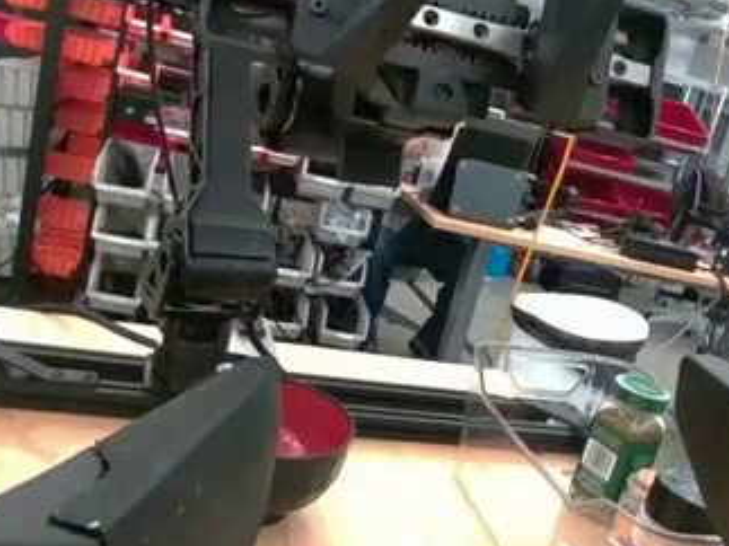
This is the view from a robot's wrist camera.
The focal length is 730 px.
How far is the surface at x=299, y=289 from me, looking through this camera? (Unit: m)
Somewhere near 2.279 meters.

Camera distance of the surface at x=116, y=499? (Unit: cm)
I'd say 6.5 centimeters.

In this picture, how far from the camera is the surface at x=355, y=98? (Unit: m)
Maybe 0.314 meters.

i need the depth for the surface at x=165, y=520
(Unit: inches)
That's 2.8 inches.

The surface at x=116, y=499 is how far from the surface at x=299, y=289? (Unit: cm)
About 222.1 centimeters apart.

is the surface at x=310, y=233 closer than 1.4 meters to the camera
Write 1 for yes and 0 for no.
0

